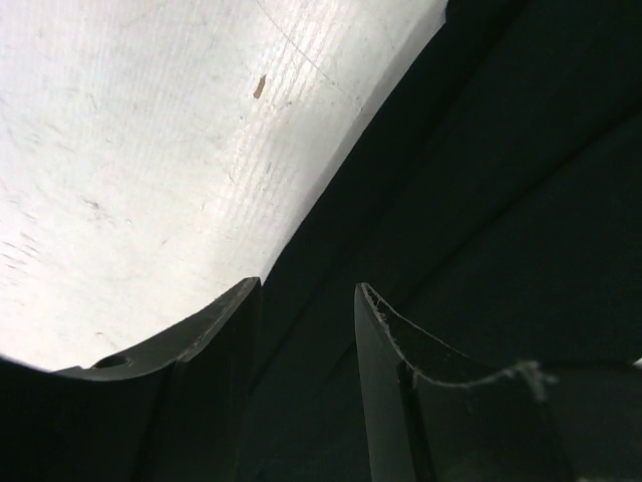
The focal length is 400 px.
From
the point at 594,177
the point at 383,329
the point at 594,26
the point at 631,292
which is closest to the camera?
the point at 383,329

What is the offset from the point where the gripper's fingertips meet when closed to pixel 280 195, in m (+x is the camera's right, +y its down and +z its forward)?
(-0.017, -0.046, 0.079)

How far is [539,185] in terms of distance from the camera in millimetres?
214

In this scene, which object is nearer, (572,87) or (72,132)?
(572,87)

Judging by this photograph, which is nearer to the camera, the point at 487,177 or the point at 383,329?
the point at 383,329

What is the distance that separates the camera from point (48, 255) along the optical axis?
0.829ft

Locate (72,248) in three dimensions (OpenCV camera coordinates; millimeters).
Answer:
(-157, 2, 250)

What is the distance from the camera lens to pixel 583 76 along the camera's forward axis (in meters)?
0.19

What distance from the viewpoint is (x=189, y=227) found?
9.44 inches

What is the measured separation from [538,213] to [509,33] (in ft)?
0.31

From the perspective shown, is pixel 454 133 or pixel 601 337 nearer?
pixel 454 133

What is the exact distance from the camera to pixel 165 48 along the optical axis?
0.659 feet

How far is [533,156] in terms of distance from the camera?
0.678ft

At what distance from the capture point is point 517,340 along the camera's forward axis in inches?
10.04

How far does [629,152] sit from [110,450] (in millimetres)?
256

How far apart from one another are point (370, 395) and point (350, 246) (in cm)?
13.3

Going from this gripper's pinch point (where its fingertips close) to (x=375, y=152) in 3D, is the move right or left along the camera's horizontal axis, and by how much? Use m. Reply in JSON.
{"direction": "right", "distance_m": 0.035}

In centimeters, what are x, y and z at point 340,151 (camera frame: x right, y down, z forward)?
(1.2, -5.2, 21.7)

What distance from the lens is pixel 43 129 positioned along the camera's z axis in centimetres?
22.0

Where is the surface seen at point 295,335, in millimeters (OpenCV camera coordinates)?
(-16, 60, 263)

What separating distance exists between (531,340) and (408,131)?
0.524 ft

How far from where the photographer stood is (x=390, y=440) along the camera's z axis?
76mm

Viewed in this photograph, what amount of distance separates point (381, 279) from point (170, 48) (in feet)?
0.56

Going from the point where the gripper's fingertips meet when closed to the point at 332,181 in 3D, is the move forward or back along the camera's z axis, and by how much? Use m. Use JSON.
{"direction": "forward", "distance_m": 0.071}

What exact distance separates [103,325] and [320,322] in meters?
0.15

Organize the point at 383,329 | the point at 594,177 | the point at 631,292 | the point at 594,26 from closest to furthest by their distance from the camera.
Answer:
1. the point at 383,329
2. the point at 594,26
3. the point at 594,177
4. the point at 631,292

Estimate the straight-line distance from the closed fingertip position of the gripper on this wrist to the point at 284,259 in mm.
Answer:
94
